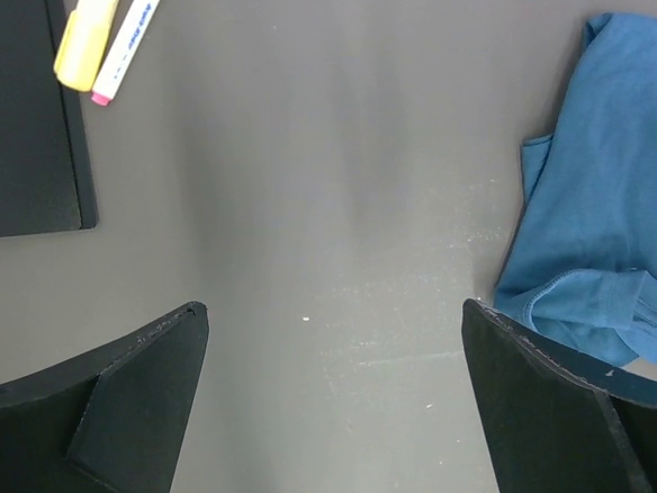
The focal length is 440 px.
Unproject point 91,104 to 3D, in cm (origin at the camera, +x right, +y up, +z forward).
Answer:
(-16.0, 9.6, 29.6)

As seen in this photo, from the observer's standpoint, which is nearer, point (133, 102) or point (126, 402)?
point (126, 402)

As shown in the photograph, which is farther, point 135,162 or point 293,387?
point 293,387

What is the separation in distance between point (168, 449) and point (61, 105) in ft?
0.877

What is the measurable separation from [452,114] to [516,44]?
0.207 ft

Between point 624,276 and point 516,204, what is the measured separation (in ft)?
0.276

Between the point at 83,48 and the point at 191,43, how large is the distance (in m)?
0.066

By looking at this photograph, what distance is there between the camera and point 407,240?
12.55 inches

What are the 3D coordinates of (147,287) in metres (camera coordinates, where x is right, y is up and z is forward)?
(-0.131, -0.030, 0.317)

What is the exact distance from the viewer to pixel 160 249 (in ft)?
1.028

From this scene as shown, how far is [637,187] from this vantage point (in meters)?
0.293

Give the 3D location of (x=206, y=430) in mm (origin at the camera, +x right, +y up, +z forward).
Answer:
(-95, -143, 337)

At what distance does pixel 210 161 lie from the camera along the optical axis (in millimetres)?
305

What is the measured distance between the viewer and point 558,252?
30.4 cm

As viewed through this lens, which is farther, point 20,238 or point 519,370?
point 20,238

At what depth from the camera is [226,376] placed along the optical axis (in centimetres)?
33.0

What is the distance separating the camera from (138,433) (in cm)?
9.8

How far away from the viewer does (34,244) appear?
0.309m

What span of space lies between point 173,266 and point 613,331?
0.316 m

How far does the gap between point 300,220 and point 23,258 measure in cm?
20.0

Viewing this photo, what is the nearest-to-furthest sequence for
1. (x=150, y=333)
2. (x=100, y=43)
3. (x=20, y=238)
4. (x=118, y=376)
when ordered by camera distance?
(x=118, y=376) → (x=150, y=333) → (x=100, y=43) → (x=20, y=238)

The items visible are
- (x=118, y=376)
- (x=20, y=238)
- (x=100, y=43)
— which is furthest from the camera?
(x=20, y=238)

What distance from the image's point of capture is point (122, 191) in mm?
306
